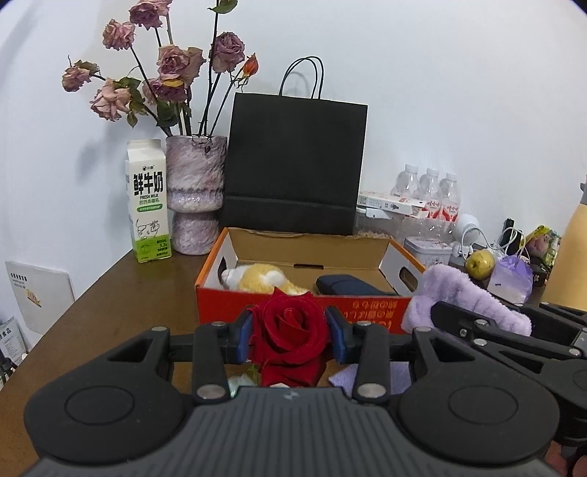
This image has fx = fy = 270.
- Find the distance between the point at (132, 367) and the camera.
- 6.2 cm.
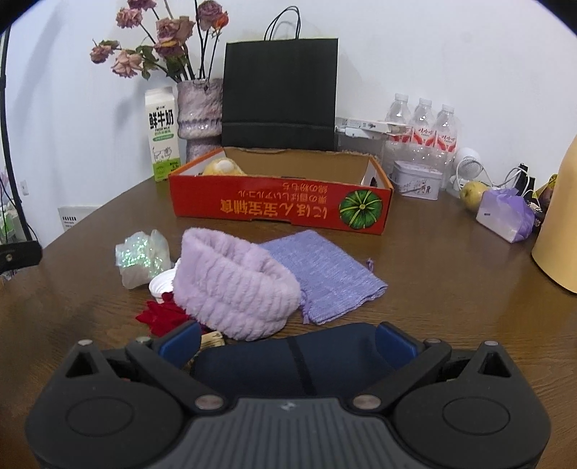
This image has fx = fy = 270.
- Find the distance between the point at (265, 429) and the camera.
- 4.7 cm.
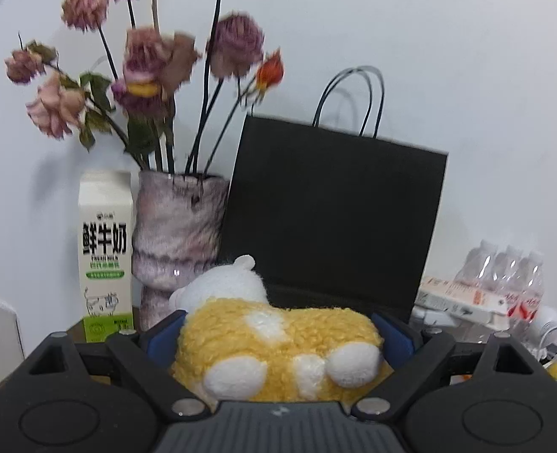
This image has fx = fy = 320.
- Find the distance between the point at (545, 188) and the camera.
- 43.2 cm.
